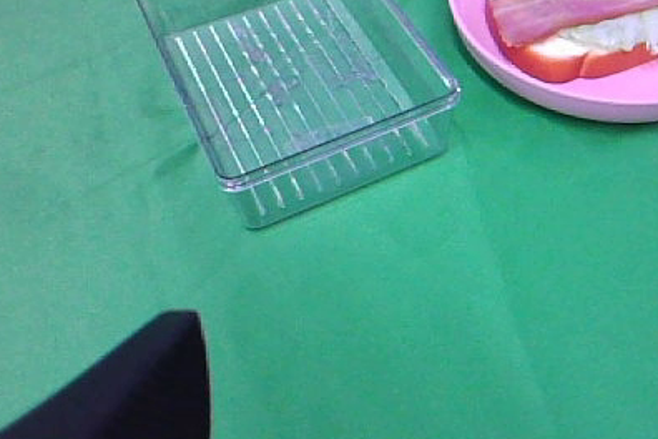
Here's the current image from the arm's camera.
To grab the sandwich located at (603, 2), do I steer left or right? Right.
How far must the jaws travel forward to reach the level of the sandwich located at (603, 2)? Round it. Roughly 40 cm.
